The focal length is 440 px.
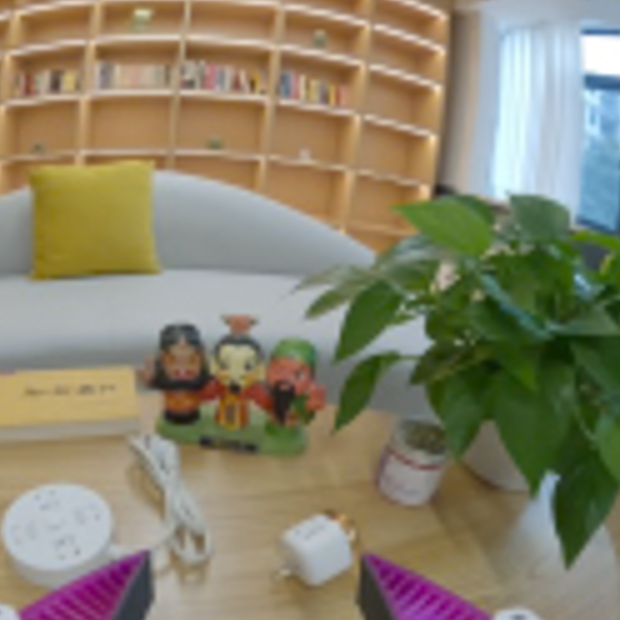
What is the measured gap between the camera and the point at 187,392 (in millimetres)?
458

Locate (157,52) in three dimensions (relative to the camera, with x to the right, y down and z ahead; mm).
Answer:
(-876, -1690, 2288)

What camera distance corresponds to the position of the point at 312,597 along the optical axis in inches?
11.45

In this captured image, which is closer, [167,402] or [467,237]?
[467,237]

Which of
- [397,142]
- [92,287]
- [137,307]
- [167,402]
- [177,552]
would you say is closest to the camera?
[177,552]

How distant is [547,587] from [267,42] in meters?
2.81

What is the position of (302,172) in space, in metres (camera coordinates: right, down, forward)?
(-0.031, -0.917, 2.802)

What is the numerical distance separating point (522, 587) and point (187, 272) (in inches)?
48.30

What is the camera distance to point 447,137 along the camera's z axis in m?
2.92

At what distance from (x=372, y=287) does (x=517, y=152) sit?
2.81m

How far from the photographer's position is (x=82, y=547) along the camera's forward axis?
26.0cm

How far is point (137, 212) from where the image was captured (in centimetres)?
123.4

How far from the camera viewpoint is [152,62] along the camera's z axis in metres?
2.30

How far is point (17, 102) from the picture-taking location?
1977 millimetres

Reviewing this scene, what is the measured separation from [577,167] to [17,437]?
9.263ft

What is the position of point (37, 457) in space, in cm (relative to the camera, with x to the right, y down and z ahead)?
(-28.7, 14.6, 37.8)

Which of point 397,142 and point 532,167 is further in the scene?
point 397,142

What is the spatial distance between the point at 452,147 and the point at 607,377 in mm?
3003

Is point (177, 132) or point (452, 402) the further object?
point (177, 132)

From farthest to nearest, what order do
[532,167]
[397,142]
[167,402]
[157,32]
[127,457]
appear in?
[397,142] > [532,167] > [157,32] > [167,402] > [127,457]

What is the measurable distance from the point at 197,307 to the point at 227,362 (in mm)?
598

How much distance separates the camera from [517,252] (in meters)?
0.39

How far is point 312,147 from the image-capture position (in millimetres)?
2791
